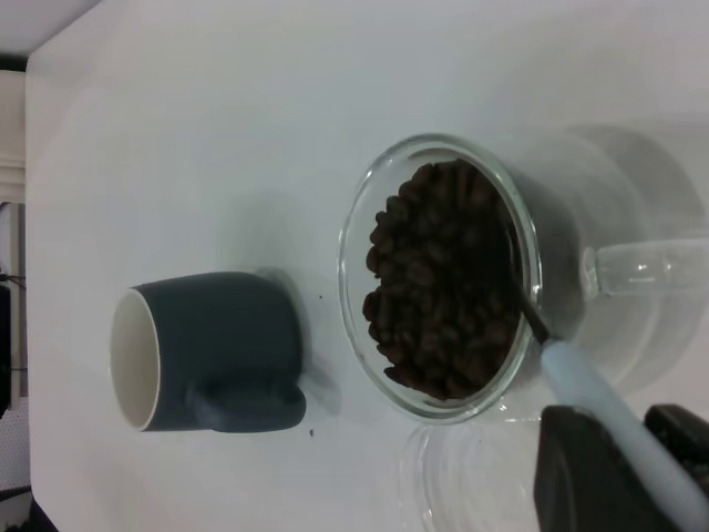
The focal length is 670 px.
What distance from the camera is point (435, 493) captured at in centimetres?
31.5

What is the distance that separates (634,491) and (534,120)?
19.8cm

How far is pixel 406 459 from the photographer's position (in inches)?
13.03

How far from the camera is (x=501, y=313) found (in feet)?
0.649

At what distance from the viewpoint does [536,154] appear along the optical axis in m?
0.266

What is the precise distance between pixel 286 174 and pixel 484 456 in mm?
205

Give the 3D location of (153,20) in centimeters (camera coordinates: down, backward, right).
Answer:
(-20.8, -56.1, -16.1)

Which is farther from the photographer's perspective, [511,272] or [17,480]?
[17,480]

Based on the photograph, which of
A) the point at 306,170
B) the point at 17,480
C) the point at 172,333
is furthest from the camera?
the point at 17,480

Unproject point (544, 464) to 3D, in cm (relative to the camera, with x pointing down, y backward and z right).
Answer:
(3.5, -12.3, 3.6)

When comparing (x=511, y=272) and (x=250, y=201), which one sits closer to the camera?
(x=511, y=272)

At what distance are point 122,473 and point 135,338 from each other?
0.328 m

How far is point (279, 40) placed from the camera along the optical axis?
41.1 centimetres

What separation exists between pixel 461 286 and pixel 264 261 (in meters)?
0.240

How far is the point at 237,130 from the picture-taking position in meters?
0.454

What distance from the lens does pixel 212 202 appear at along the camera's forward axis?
1.599 ft

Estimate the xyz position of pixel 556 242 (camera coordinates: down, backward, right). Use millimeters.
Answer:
(-11, -260, 80)

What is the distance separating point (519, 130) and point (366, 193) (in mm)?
99

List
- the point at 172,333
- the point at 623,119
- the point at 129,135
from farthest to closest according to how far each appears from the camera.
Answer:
1. the point at 129,135
2. the point at 172,333
3. the point at 623,119

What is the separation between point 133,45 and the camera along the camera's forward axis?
0.598 metres

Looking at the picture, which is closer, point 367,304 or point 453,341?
point 453,341

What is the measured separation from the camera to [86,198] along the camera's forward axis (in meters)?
0.709

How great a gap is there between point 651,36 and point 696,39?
0.051 ft
